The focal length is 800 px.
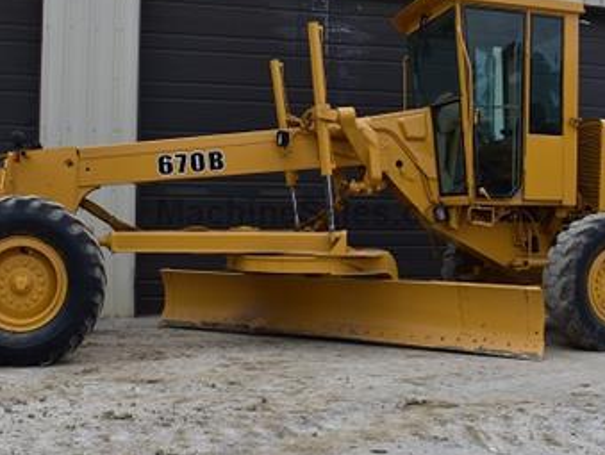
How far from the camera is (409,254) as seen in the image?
998cm

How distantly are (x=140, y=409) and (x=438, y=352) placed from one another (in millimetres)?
2740

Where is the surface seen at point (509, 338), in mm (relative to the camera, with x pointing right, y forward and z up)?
(1544, 5954, -824)

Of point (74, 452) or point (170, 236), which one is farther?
point (170, 236)

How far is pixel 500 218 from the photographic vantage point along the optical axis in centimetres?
716

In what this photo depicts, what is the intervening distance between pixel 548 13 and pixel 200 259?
4853 millimetres

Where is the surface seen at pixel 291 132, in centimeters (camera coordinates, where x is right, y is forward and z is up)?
(-9, 659, 79)

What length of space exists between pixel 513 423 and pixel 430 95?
387 centimetres

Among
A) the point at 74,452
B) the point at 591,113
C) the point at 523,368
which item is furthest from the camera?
the point at 591,113

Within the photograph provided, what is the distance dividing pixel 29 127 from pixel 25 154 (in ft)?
9.96

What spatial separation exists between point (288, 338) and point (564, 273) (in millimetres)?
2411

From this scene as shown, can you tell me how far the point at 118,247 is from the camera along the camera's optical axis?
6230 mm

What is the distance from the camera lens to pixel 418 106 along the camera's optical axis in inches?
295

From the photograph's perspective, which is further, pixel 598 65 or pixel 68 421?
pixel 598 65

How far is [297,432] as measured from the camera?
389 centimetres

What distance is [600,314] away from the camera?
6.48 m

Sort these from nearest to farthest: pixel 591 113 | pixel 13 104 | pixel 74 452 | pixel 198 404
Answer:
pixel 74 452 → pixel 198 404 → pixel 13 104 → pixel 591 113

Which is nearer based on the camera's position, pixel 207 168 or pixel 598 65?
pixel 207 168

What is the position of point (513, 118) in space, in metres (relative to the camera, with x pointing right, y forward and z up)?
(1.80, 6.78, 0.93)

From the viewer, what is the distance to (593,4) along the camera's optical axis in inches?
420

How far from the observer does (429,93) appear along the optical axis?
23.9ft

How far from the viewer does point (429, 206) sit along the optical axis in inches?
273

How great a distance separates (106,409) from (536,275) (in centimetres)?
449
